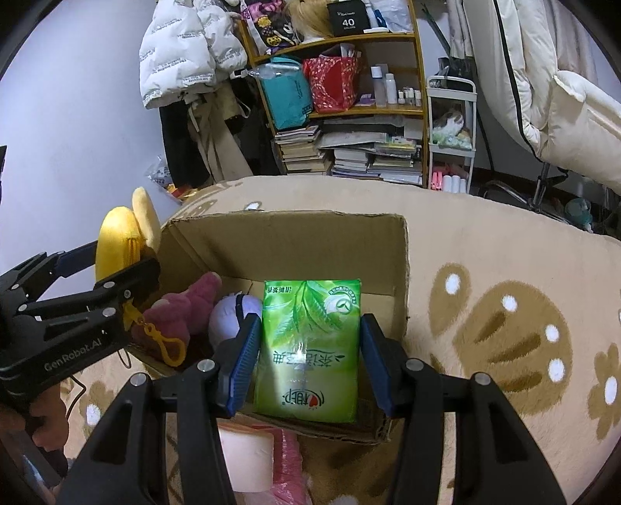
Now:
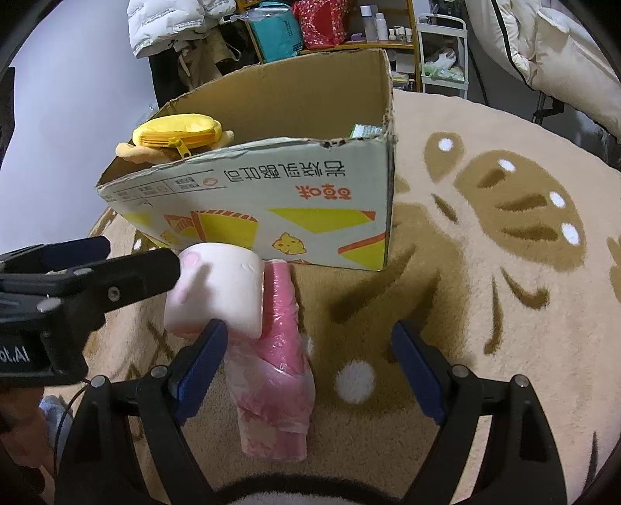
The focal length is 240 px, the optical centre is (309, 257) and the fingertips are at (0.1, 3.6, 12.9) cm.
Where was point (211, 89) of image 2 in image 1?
[214, 222]
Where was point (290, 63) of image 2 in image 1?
[301, 217]
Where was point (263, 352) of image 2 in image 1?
[274, 491]
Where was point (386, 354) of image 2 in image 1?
[369, 491]
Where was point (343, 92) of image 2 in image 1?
[356, 252]
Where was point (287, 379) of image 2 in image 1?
out of view
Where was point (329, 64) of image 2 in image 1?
[343, 225]
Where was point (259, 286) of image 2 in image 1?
[270, 460]
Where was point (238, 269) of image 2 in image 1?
[253, 456]
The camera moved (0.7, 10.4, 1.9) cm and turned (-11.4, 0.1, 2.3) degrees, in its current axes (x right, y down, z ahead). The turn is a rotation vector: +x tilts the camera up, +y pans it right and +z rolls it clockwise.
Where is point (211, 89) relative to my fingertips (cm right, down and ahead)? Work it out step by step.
In image 1: (214, 222)
Lens distortion: too large to triangulate
Depth ~ 19.1 cm
Right of the camera ~ -10.3 cm
Down from the camera ~ -17.7 cm
From the fingertips = (right, down, depth) - fingertips = (-10.3, -17.7, 19.1) - (0.1, 3.6, 12.9) = (-10.4, -21.3, 6.2) cm
Between the fingers? no
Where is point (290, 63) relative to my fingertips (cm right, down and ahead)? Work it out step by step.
In image 1: (301, 217)
Lens distortion: too large to triangulate
Depth ~ 16.0 cm
Right of the camera ~ -1.7 cm
Down from the camera ~ -17.1 cm
From the fingertips = (right, down, depth) - fingertips = (-1.7, -17.1, 16.0) - (0.1, 3.6, 12.9) = (-1.8, -20.7, 3.1) cm
Between the fingers? no
